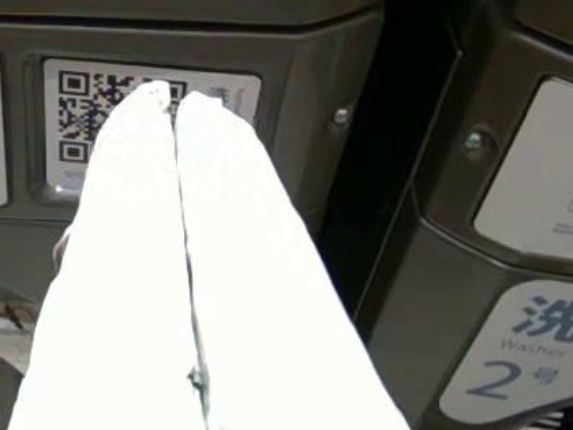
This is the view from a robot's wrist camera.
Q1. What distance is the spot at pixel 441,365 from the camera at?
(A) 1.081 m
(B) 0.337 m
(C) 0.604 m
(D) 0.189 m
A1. (C)

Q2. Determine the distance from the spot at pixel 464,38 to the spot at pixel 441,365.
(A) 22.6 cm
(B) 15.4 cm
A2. (A)

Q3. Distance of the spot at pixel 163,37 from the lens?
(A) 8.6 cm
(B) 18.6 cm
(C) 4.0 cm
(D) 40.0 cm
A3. (D)

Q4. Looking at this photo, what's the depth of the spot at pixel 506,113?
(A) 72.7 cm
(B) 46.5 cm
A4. (B)

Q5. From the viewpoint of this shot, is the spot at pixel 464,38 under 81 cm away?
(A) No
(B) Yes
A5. (B)

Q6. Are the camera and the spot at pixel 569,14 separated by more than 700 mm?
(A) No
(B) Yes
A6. (A)

